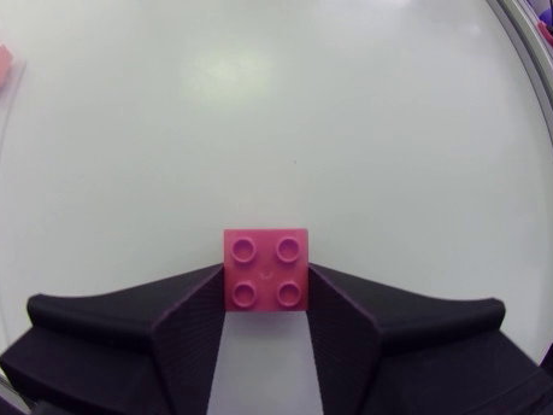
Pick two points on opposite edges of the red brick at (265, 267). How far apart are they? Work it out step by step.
True span ≈ 3.0 cm
Edges: (265, 229), (265, 310)
Span in the image = 310 - 229 = 81 px
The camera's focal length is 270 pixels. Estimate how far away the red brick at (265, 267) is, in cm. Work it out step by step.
Depth = focal length · true span / span in the image = 270 · 3.0 / 81 = 10.0 cm
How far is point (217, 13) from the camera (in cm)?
14.9
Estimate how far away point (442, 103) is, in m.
0.15
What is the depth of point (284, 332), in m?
0.12
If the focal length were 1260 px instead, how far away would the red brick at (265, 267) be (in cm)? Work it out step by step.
Depth = focal length · true span / span in the image = 1260 · 3.0 / 81 = 46.7 cm
